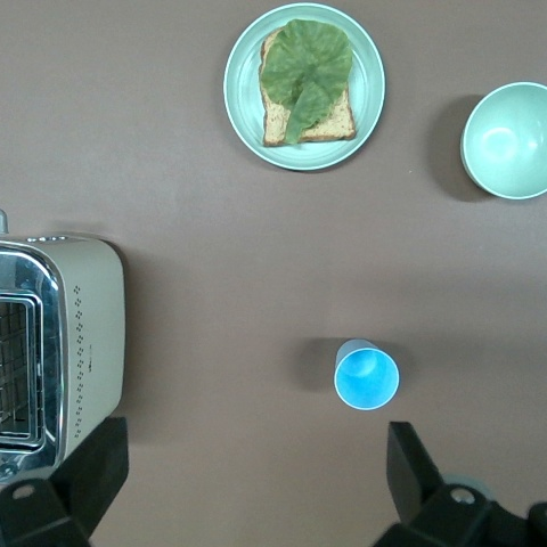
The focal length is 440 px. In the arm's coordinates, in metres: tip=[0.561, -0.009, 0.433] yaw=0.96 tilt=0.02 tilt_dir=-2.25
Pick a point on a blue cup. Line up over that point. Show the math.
Blue cup: at (367, 375)
Going straight down, the gripper lands at: (284, 296)
Gap right in the image ≈ 0.109 m
Gap up in the image ≈ -0.105 m
Image right, in the arm's axes = (cos(yaw), sin(yaw)) = (cos(0.96), sin(0.96)) = (0.574, 0.819)
Image up, in the arm's axes = (-sin(yaw), cos(yaw)) = (-0.819, 0.574)
Move = gap right × image right + gap up × image up = 0.109 × (0.574, 0.819) + (-0.105) × (-0.819, 0.574) = (0.149, 0.029) m
Target = tip + move = (0.561, -0.009) + (0.149, 0.029) = (0.710, 0.020) m
Distance to move = √(0.149² + 0.029²) = 0.152 m
Lined up before moving (within 0.02 m)? 0.152 ≥ 0.02, so no
